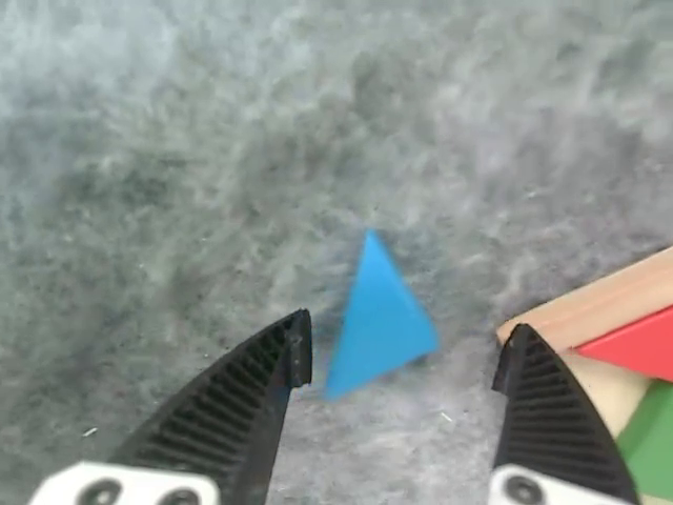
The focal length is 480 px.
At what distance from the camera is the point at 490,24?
111 mm

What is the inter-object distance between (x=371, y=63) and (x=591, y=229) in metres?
0.071

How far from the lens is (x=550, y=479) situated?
74 millimetres

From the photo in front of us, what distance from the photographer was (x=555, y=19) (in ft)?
0.360

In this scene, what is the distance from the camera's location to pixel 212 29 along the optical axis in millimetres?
114

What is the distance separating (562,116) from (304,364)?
0.088 m

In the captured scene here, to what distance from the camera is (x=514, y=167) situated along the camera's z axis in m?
0.121

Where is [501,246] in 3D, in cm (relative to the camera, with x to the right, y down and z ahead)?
(4.5, 0.0, 12.7)

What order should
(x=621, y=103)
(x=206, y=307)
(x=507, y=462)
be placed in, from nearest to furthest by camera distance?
(x=507, y=462) → (x=621, y=103) → (x=206, y=307)

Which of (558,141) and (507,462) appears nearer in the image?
(507,462)

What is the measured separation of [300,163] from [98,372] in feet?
0.293

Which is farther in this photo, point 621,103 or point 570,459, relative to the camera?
point 621,103

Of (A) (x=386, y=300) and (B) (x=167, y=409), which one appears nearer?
(B) (x=167, y=409)

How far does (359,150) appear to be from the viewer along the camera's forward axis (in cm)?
12.1

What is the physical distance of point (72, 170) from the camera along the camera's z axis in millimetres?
126

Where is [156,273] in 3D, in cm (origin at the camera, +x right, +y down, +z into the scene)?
(-4.9, 0.7, 13.3)

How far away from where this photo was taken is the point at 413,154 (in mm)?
120

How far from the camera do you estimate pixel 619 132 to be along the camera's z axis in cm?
11.6

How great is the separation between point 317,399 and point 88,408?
71mm

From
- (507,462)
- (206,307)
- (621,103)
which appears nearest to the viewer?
(507,462)

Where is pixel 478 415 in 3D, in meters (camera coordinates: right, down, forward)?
(0.045, 0.051, 0.145)

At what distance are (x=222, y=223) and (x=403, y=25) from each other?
2.62 inches

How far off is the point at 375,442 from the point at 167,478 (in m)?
0.087
